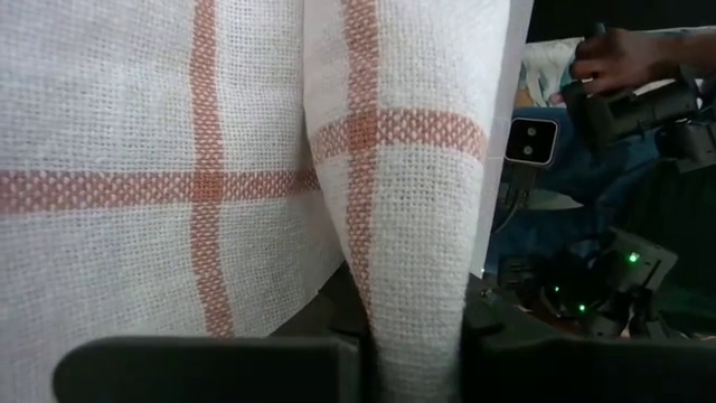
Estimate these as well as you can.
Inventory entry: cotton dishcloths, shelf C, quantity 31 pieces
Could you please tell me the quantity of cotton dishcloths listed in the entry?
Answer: The listed quantity is 31 pieces.
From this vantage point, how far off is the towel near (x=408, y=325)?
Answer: Around 6.7 centimetres
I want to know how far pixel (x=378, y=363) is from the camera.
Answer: Around 6.9 centimetres
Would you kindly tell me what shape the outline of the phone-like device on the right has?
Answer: It has a square-like outline with rounded corners.
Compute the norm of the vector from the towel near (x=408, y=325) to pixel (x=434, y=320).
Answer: Around 0.5 centimetres
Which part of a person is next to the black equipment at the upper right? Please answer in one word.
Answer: Hand
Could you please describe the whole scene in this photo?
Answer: A white woven cloth with reddish-brown crossing stripes fills much of the view, with a raised fold near the middle, and dark gripper parts sit along the bottom edge. On the right, in a darker area, a person's hand and arm can be seen near some black equipment with small green lights and a phone-like device.
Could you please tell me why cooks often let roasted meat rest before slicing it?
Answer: Resting helps the meat keep more of its juices when it is sliced.
